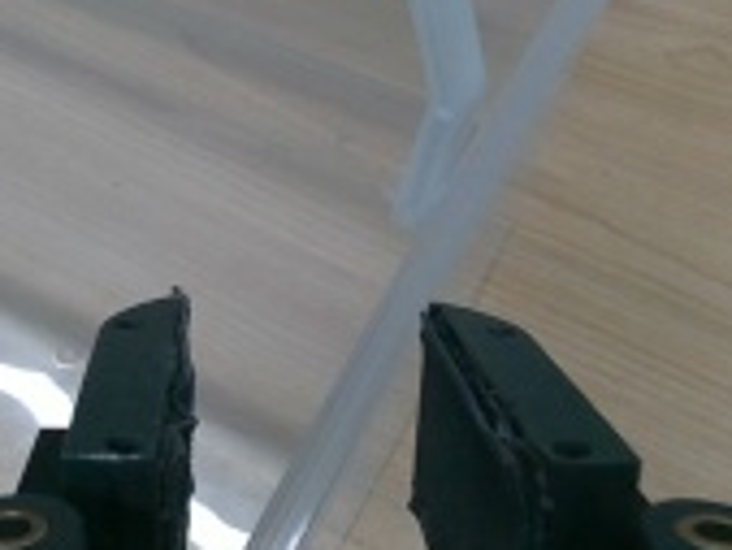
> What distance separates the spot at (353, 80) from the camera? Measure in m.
About 0.254m from the camera.
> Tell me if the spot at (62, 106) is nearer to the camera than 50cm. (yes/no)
yes
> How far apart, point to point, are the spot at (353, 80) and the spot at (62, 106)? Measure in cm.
About 7.7cm apart.
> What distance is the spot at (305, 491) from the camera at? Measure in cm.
Looks like 19.4cm.
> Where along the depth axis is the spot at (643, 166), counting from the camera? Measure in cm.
Somewhere near 24.6cm.
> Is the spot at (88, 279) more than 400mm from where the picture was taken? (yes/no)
no
